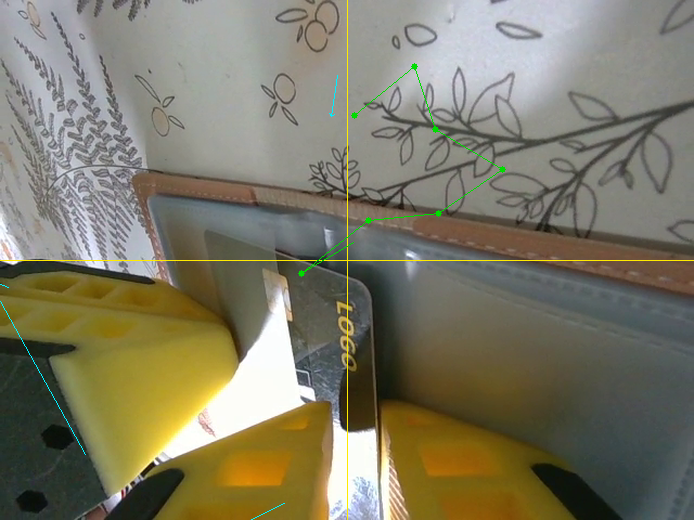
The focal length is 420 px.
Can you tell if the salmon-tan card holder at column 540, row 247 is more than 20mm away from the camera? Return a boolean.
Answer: True
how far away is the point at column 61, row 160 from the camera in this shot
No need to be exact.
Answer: 180mm.
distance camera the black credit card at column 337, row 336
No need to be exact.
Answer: 90mm.
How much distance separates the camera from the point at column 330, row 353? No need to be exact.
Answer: 95mm.
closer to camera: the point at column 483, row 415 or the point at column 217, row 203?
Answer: The point at column 483, row 415.
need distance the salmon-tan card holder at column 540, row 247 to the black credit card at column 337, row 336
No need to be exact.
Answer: 46mm.
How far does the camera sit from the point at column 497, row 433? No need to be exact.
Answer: 73mm.
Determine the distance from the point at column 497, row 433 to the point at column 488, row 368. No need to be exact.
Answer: 12mm.
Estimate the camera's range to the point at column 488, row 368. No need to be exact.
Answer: 73mm.
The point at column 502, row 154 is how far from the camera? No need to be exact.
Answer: 60mm.
